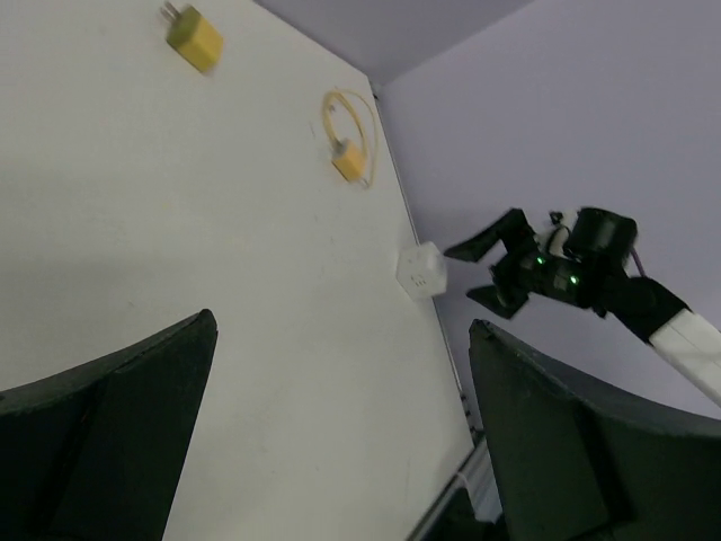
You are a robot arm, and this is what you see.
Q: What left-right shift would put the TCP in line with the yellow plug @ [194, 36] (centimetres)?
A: 15.5 cm to the left
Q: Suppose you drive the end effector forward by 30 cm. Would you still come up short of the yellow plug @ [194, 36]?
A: yes
